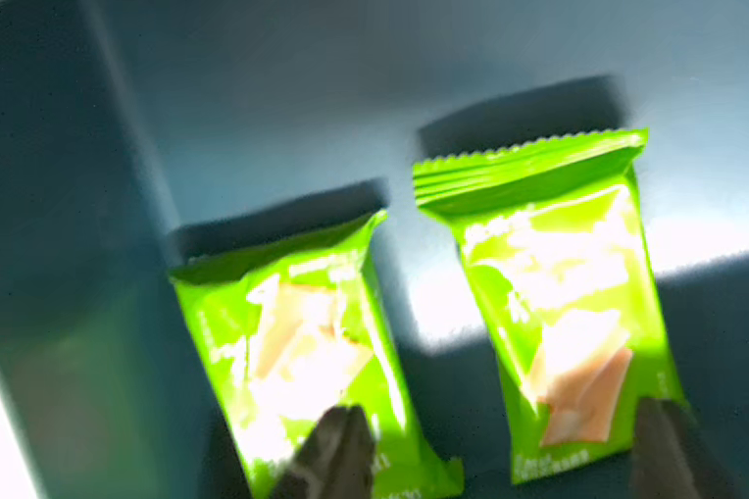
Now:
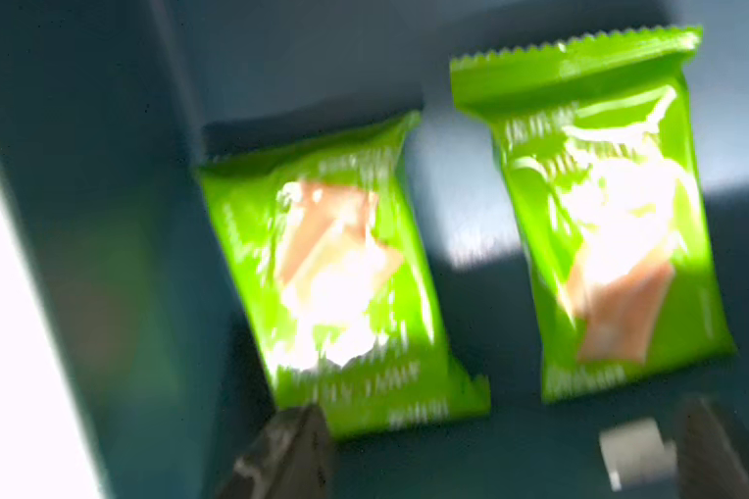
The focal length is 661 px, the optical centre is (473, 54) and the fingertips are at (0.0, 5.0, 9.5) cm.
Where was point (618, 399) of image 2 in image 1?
[582, 481]
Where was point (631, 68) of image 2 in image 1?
[584, 167]
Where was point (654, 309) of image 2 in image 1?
[614, 392]
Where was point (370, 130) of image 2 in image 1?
[338, 232]
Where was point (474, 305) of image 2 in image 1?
[444, 394]
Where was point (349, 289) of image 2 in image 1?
[321, 385]
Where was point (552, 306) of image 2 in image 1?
[517, 395]
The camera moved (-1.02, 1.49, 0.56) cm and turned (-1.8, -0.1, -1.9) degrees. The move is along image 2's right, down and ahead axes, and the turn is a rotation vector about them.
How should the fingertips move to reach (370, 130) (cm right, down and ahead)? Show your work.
Same point in image 1: (338, 232)
Lens distortion: small, but non-square pixels can throw off triangulation
Estimated depth ≈ 17.0 cm
Right of the camera ≈ -2.7 cm
Down from the camera ≈ 1.8 cm
From the fingertips = (right, down, depth) - fingertips = (-2.7, 1.8, 17.0) - (0.0, 5.0, 9.5) = (-2.7, -3.2, 7.5) cm
Between the fingers? no
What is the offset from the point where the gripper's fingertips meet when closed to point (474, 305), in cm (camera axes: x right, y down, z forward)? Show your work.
Same point in image 1: (444, 394)
Lens distortion: small, but non-square pixels can throw off triangulation
Estimated depth ≈ 18.7 cm
Right of the camera ≈ 0.0 cm
Down from the camera ≈ 6.7 cm
From the fingertips = (right, down, depth) - fingertips = (0.0, 6.7, 18.7) - (0.0, 5.0, 9.5) = (0.0, 1.7, 9.2) cm
Between the fingers? no
